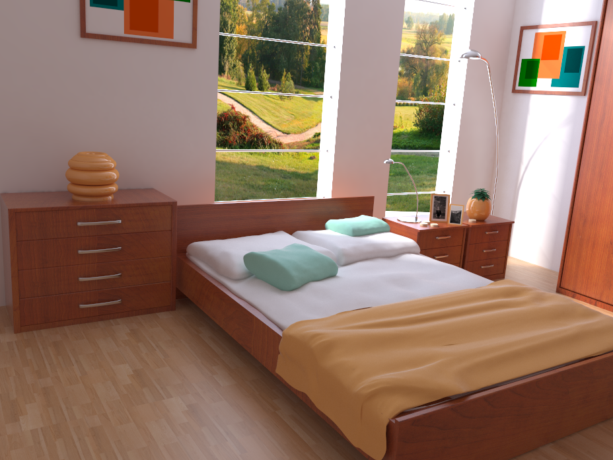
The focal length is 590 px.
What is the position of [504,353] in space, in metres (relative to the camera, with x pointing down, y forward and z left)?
(0.46, 2.18, -0.73)

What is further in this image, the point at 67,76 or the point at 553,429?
the point at 67,76

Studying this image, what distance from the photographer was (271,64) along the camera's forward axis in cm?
591

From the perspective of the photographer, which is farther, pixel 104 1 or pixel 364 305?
pixel 104 1

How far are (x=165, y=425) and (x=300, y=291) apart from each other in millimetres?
875

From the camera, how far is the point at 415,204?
22.1 ft

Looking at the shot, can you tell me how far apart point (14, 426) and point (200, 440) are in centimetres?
67

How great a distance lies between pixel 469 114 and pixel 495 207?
2.81 ft

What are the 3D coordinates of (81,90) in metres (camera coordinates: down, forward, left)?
(-0.75, 3.14, 1.21)

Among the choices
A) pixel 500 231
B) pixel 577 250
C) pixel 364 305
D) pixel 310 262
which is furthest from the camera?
pixel 500 231

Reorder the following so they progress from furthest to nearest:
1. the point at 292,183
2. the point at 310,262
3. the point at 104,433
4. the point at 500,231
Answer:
1. the point at 292,183
2. the point at 500,231
3. the point at 310,262
4. the point at 104,433

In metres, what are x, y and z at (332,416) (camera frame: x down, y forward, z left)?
(0.64, 2.02, -0.09)

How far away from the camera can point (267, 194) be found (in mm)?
6229

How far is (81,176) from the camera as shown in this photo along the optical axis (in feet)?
9.60

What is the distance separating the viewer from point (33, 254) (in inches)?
111

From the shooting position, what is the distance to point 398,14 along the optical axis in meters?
4.12

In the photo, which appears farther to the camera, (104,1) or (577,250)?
(577,250)

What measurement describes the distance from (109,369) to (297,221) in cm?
159

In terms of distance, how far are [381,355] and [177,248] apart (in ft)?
5.38

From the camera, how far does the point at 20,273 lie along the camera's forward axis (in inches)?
110

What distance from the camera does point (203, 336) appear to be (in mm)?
2963

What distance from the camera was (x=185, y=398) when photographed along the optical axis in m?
2.36

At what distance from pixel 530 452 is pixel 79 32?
288 cm
